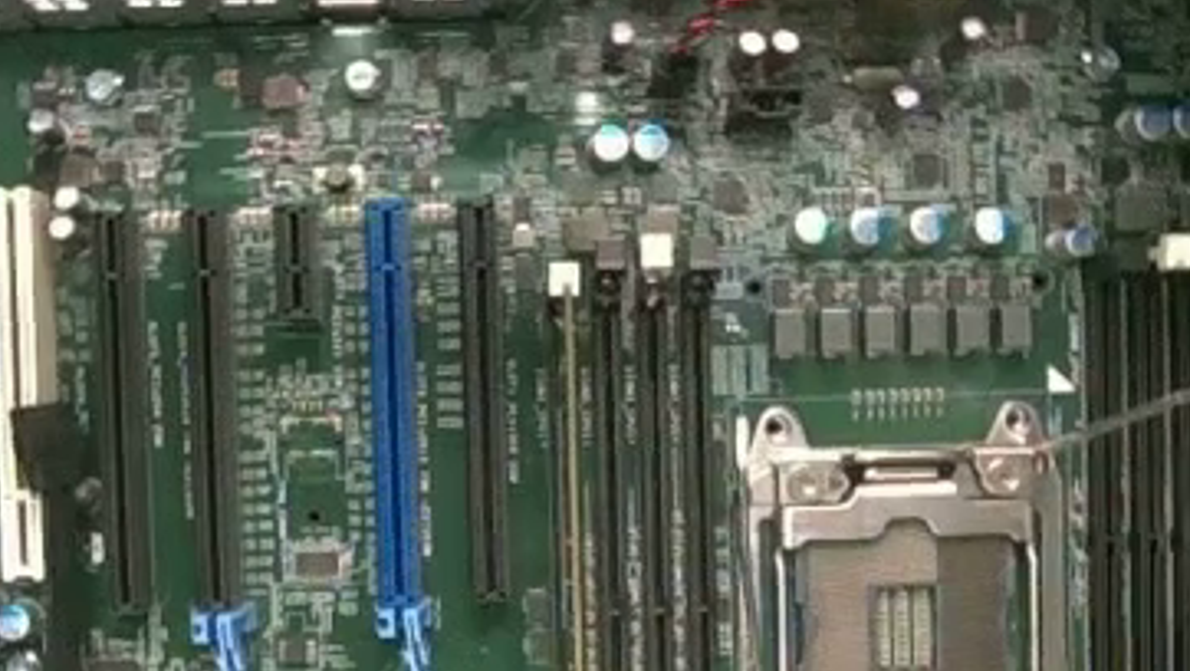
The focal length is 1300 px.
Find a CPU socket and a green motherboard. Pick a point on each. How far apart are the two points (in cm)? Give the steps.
CPU socket: pixel (902, 620), depth ≈ 29.9 cm
Green motherboard: pixel (478, 531), depth ≈ 29.1 cm
Offset in the image plane ≈ 10.0 cm
Depth offset = 29.9 − 29.1 = 0.8 cm
Total distance = √(offset in the image plane² + depth offset²) = √(10.0² + 0.8²) = 10.0 cm
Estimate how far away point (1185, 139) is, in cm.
30.0
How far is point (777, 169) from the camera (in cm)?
29.8
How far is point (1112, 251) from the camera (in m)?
0.286
